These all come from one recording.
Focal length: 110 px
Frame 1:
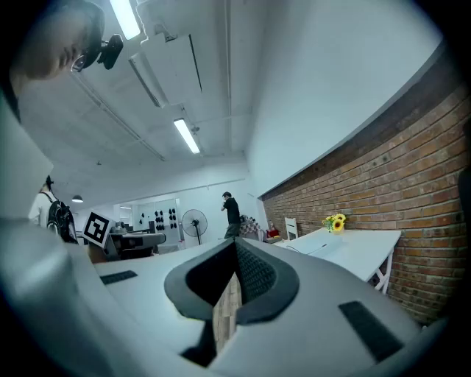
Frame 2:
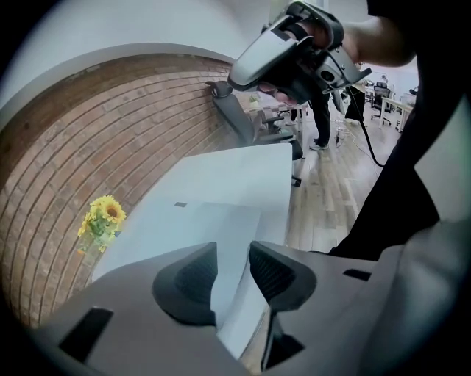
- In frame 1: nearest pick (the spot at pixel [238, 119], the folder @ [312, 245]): the folder @ [312, 245]
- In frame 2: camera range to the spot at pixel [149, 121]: 0.44 m
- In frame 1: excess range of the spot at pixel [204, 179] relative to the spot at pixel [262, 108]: 2.02 m
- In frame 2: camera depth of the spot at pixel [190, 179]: 0.42 m
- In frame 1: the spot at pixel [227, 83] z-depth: 1.49 m
